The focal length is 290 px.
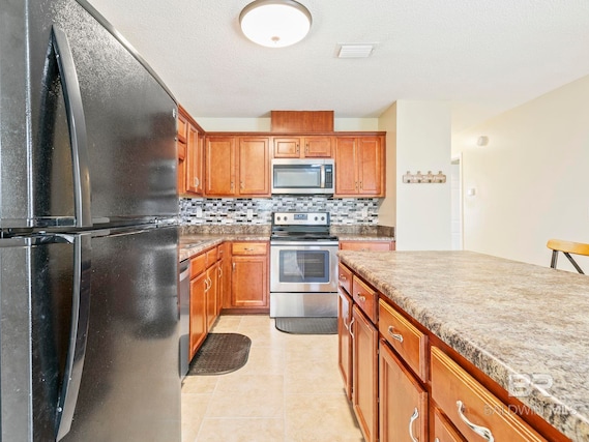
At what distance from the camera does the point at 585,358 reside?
54 centimetres

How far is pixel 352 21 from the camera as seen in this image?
1.90m

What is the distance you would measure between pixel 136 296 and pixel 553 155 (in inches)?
154

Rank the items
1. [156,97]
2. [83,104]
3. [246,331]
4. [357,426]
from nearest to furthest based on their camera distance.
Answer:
[83,104], [156,97], [357,426], [246,331]

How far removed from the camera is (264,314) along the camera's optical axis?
11.0ft

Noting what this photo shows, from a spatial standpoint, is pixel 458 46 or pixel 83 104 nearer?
pixel 83 104

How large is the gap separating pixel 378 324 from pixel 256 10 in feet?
5.80

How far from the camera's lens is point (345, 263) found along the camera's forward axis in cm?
174

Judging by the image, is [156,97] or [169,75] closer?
[156,97]

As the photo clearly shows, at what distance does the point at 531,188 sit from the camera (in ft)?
11.1

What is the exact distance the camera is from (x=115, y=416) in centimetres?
71

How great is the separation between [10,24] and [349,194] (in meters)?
3.35

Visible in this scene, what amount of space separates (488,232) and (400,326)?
3.88 metres

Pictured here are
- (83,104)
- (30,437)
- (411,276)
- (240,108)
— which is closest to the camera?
(30,437)

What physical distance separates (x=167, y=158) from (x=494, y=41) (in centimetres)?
244

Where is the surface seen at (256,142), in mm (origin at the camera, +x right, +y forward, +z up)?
(-470, 3546, 952)

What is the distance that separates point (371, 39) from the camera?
2.11 meters

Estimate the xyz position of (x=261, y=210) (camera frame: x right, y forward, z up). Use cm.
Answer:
(-44, 388, 14)

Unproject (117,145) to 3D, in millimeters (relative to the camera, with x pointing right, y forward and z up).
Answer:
(-449, 724, 191)

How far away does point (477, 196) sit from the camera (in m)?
4.37

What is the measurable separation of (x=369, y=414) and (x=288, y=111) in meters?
3.14

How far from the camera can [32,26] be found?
1.57ft
